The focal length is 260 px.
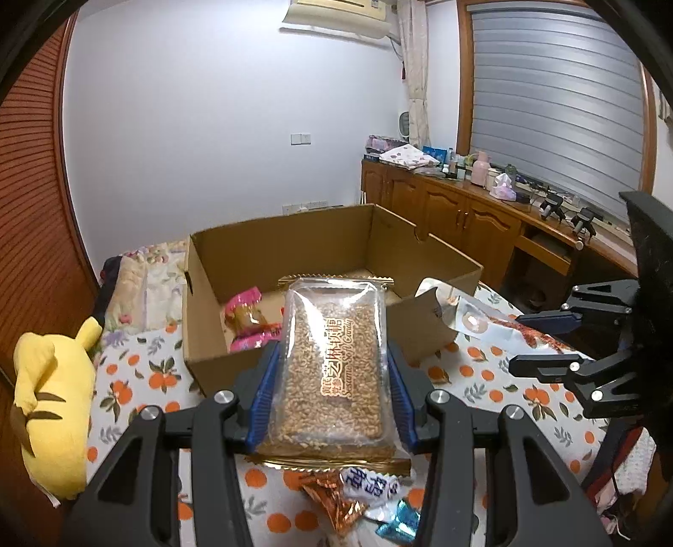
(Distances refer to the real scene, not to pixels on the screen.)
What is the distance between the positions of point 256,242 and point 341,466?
1.099 ft

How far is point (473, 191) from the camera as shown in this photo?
4.470 ft

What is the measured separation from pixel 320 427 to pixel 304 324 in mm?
47

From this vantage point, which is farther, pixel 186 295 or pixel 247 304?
pixel 247 304

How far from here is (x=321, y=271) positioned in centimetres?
44.6

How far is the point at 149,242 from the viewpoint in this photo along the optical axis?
1679 millimetres

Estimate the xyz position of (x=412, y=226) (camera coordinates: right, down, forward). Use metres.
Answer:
(0.109, -0.068, 0.361)

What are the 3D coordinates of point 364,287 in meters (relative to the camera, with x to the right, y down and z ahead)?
(0.014, 0.007, 0.134)

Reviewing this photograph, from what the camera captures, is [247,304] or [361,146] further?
[361,146]

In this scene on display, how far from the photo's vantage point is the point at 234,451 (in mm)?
62

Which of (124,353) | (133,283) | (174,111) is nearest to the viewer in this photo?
(124,353)

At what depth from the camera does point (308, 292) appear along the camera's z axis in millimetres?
132

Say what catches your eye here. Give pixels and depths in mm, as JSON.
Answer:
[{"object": "box", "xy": [293, 248], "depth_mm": 403}, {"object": "candy pack", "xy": [333, 362], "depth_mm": 104}]

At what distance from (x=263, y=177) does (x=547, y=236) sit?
2016mm

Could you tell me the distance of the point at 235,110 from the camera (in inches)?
60.52

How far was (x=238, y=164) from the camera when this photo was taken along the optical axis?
1.768 m

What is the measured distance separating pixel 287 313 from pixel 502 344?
138 millimetres

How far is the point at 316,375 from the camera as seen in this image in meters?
0.099
